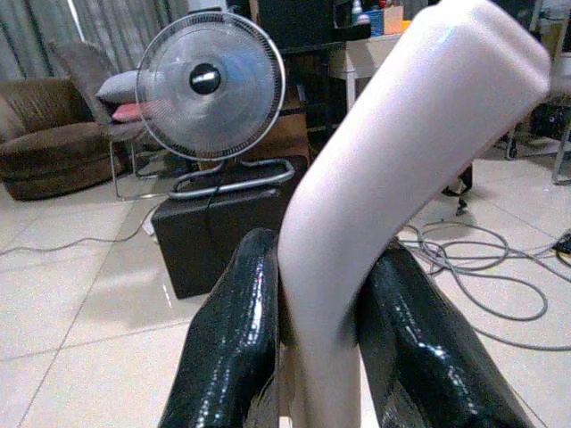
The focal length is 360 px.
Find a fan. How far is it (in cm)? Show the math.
Pixel: (211, 75)
Opposite edges: (141, 115), (284, 90)
Size in pixels = √((284 − 141)² + (115 − 90)²) = 145 px
True size ≈ 40.6 cm
Depth = focal length × true size ÷ size in pixels = 360 × 40.6 ÷ 145 = 100.8 cm
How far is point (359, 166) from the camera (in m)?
0.07
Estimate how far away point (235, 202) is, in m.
0.99
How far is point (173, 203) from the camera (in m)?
1.03
